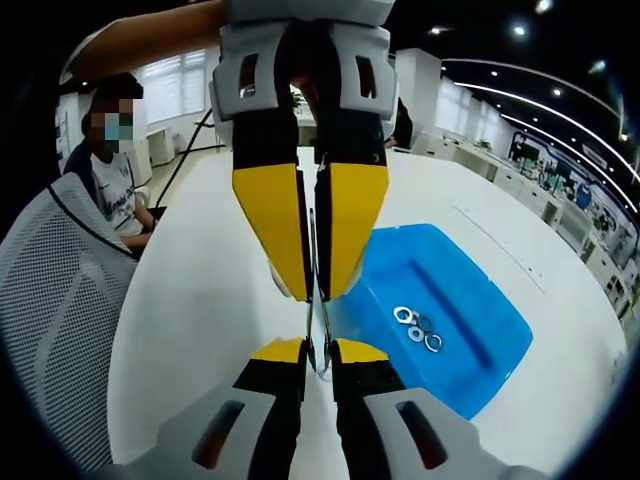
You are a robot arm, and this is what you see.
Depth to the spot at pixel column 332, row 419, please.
Close to 104 mm.

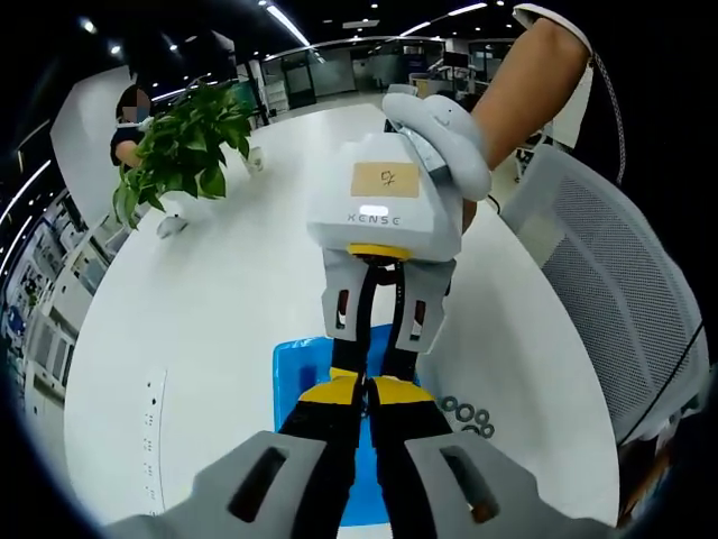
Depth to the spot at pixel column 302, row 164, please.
Close to 618 mm.

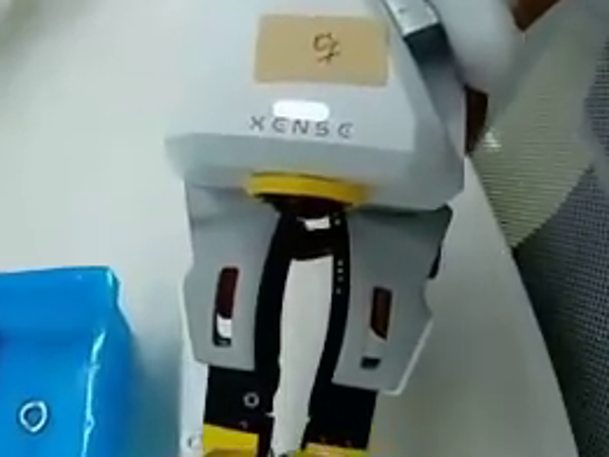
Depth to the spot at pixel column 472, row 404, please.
Close to 237 mm.

